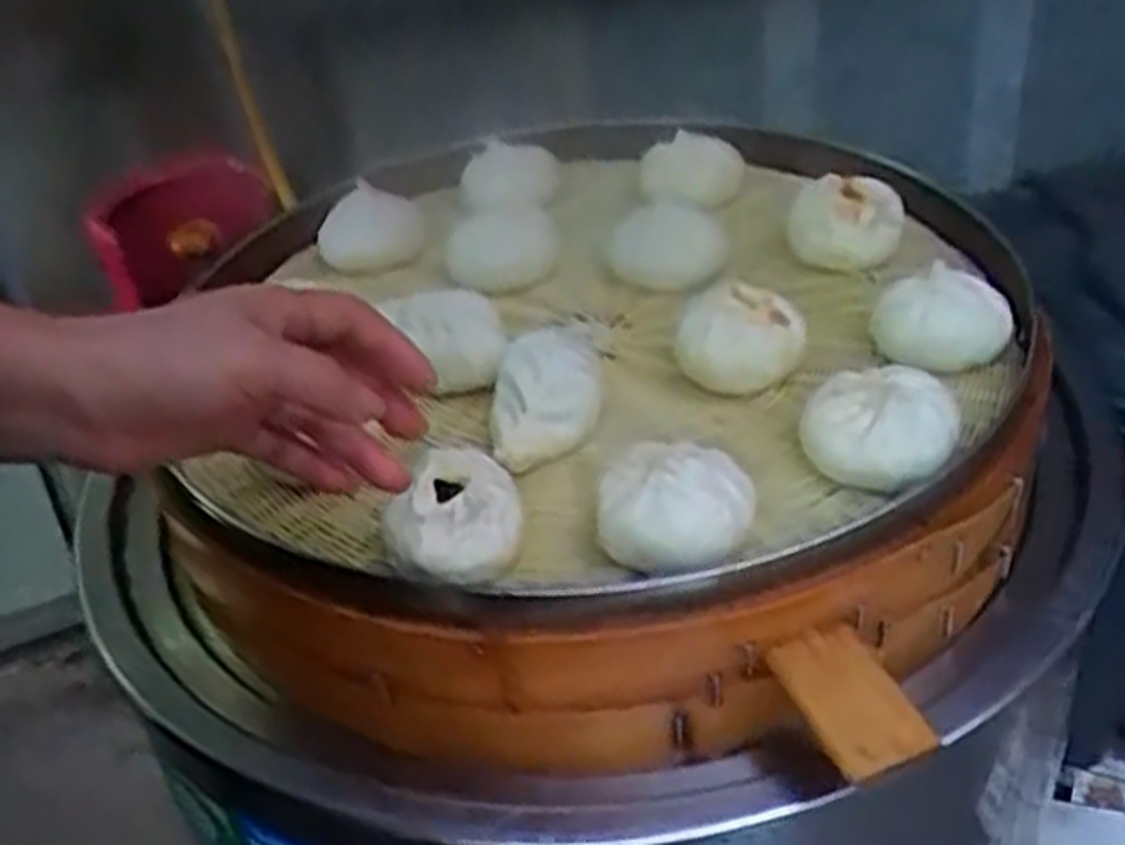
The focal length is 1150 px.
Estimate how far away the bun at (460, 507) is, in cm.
50.0
